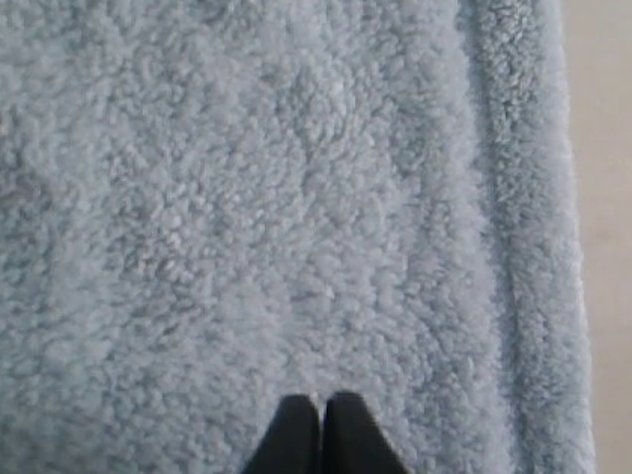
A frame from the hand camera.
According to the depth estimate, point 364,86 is 14.5 cm from the camera.
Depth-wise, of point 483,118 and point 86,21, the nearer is point 86,21.
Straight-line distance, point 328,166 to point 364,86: 1.7 cm.
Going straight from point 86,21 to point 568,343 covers 11.4 cm.
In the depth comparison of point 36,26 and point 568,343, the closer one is point 36,26.
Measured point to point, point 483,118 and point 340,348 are 5.6 cm apart.
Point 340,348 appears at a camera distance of 14.4 cm.
